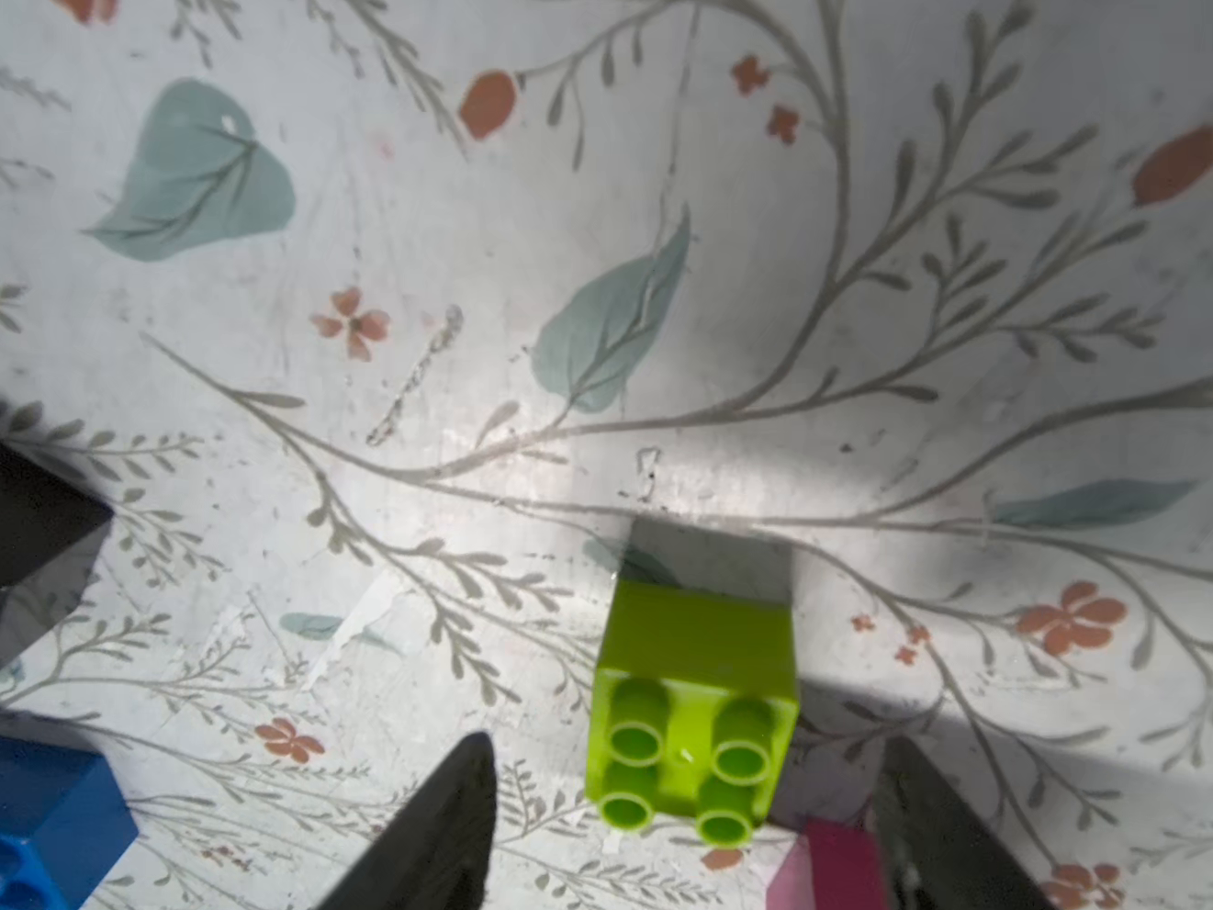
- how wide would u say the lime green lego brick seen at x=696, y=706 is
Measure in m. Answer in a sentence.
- Edge to edge, the lime green lego brick seen at x=696, y=706 spans 0.032m.
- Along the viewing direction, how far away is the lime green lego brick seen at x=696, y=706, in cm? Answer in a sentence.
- The distance from the camera to the lime green lego brick seen at x=696, y=706 is 9.5cm.
